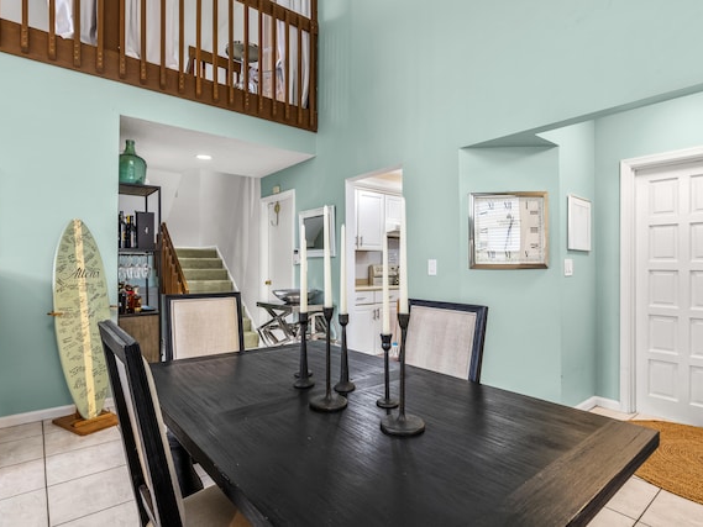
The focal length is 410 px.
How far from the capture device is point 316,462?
3.03 feet

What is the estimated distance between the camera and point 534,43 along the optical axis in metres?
2.60

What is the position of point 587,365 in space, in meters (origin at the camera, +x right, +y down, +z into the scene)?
(1.87, 0.81, 3.23)

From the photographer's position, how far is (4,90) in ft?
9.19

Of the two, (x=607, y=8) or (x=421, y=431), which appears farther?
(x=607, y=8)

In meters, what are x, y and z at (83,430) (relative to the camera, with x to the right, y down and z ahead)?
(-1.76, 1.10, 2.72)

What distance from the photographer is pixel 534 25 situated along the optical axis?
102 inches

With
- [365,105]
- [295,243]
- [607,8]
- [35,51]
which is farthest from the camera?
[295,243]

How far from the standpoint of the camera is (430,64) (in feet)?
10.7

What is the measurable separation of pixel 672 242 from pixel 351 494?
3293mm

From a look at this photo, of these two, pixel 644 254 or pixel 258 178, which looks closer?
pixel 644 254

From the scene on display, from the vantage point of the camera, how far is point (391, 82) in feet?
11.9

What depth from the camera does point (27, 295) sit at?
9.50 ft

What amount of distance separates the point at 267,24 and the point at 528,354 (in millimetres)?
4098

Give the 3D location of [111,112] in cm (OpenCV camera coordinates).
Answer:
(-186, -117, 321)

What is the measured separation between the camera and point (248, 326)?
221 inches

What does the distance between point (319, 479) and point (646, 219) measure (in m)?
3.35

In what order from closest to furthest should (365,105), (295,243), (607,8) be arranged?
(607,8), (365,105), (295,243)

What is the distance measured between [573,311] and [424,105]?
198 cm

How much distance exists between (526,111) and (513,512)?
2.51 meters

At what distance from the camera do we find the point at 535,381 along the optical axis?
2.98 metres

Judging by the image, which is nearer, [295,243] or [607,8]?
[607,8]

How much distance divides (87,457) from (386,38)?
3.87m
